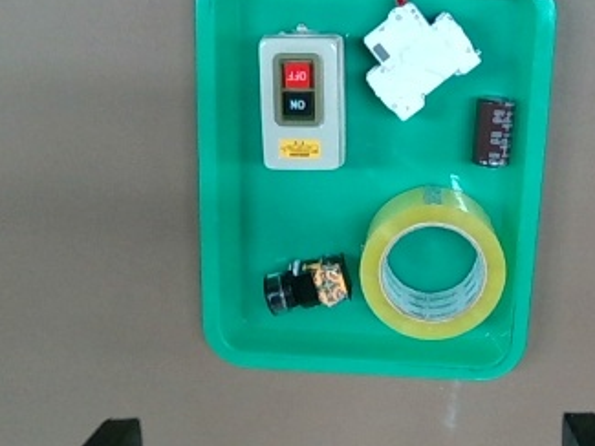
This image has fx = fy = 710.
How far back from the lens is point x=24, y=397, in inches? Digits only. 27.3
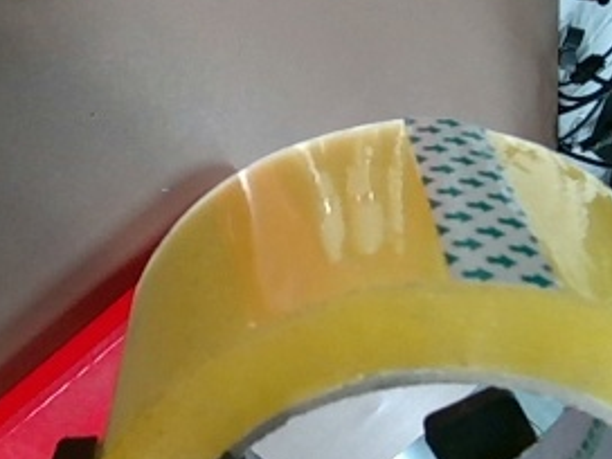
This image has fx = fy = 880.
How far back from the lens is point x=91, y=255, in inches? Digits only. 19.7
